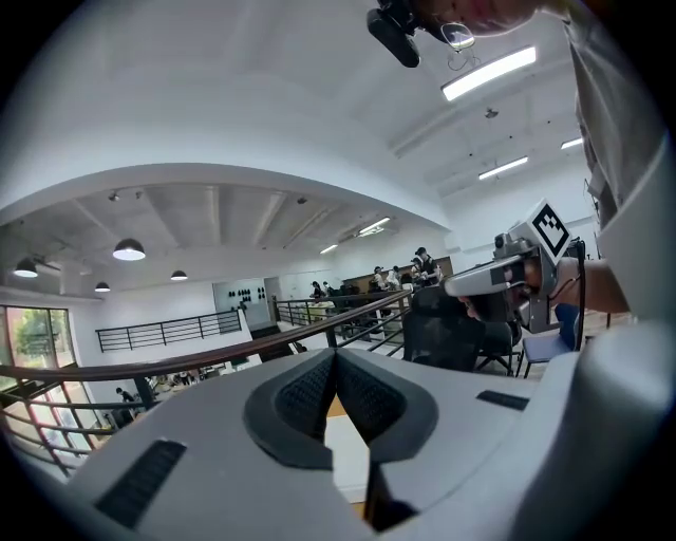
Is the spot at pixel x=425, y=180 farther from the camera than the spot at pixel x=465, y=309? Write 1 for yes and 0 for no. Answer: 1
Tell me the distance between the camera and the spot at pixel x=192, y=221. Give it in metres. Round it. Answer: 3.2 m.
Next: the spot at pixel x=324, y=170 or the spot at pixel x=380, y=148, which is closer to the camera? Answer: The spot at pixel x=324, y=170.
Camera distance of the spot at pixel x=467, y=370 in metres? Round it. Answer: 0.5 m.
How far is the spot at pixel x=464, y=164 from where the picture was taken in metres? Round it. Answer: 2.6 m.
